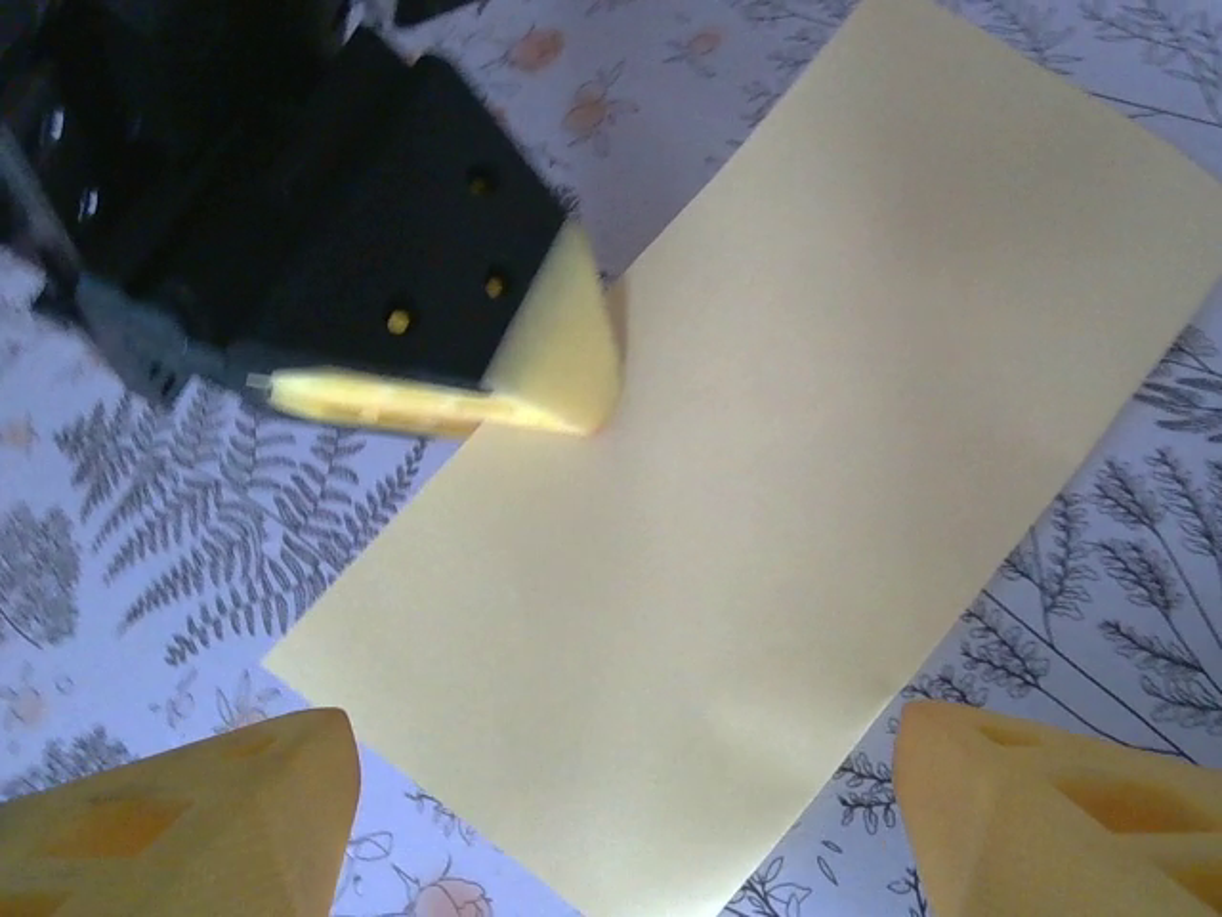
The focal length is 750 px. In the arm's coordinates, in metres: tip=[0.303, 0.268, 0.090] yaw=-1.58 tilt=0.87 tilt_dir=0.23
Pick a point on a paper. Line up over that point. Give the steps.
Paper: pixel (621, 640)
Where the gripper would land: (712, 752)
Offset right in the image ≈ -0.018 m
Offset up in the image ≈ 0.023 m
Image right, in the arm's axes = (cos(yaw), sin(yaw)) = (cos(-1.58), sin(-1.58)) = (-0.009, -1.000)
Image up, in the arm's axes = (-sin(yaw), cos(yaw)) = (1.000, -0.009)
Move = offset right × image right + offset up × image up = -0.018 × (-0.009, -1.000) + 0.023 × (1.000, -0.009) = (0.023, 0.018) m
New position = tip + move = (0.303, 0.268) + (0.023, 0.018) = (0.326, 0.286) m
Distance to move = √(0.023² + 0.018²) = 0.029 m
Lined up before moving (within 0.02 m)? 0.029 ≥ 0.02, so no
